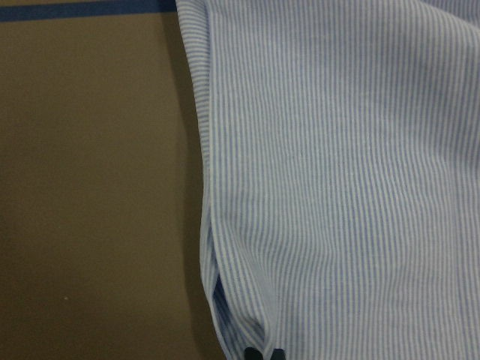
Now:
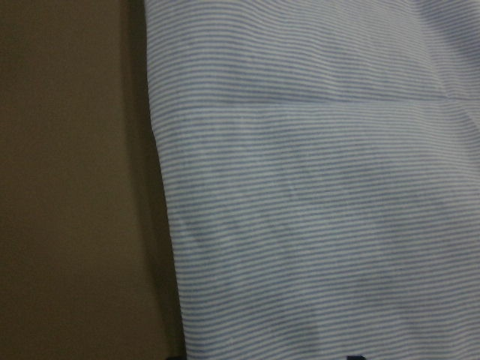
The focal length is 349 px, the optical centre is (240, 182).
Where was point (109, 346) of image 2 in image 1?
out of view
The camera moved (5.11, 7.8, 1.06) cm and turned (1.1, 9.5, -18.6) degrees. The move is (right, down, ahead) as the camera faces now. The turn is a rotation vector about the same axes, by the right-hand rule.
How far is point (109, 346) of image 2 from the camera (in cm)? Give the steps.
Same point in image 1: out of view, so can't triangulate
Estimated depth ~ 14.5 cm
